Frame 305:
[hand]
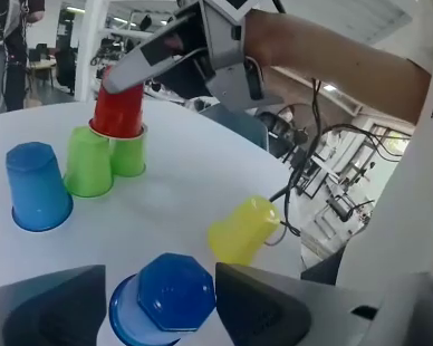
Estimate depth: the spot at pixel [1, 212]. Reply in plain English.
From where the picture was taken, the spot at pixel [1, 212] is about 8.4 cm away.
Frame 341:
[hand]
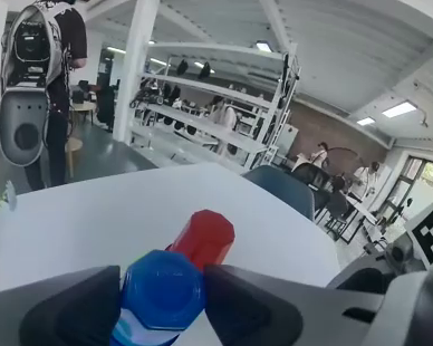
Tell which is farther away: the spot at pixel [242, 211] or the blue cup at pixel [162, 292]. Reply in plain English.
Depth comparison of the spot at pixel [242, 211] and the blue cup at pixel [162, 292]: the farther is the spot at pixel [242, 211].
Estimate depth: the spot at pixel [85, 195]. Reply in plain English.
The spot at pixel [85, 195] lies at roughly 30.9 cm from the camera.
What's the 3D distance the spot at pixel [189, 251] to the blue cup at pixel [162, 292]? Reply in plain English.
The 3D distance between the spot at pixel [189, 251] and the blue cup at pixel [162, 292] comes to 7.8 cm.
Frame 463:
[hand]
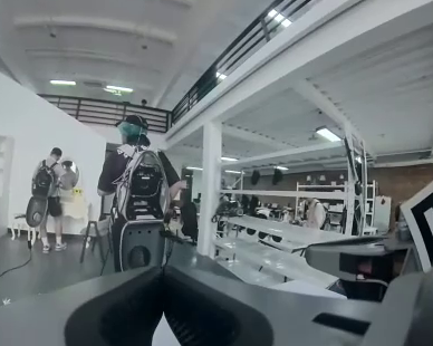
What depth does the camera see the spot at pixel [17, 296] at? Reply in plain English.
Judging by eye, the spot at pixel [17, 296] is 61.5 cm from the camera.
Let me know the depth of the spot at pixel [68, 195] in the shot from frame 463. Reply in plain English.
The spot at pixel [68, 195] in the shot from frame 463 is at a depth of 218.6 cm.
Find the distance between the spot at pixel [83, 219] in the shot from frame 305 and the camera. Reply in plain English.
The distance from the camera to the spot at pixel [83, 219] in the shot from frame 305 is 14.1 cm.
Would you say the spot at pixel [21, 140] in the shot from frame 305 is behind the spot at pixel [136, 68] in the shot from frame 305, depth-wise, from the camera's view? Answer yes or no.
yes
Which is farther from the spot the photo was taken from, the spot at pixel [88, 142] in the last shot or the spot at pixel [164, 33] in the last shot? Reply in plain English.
Between the spot at pixel [164, 33] in the last shot and the spot at pixel [88, 142] in the last shot, the one that lies farther from the camera is the spot at pixel [164, 33] in the last shot.
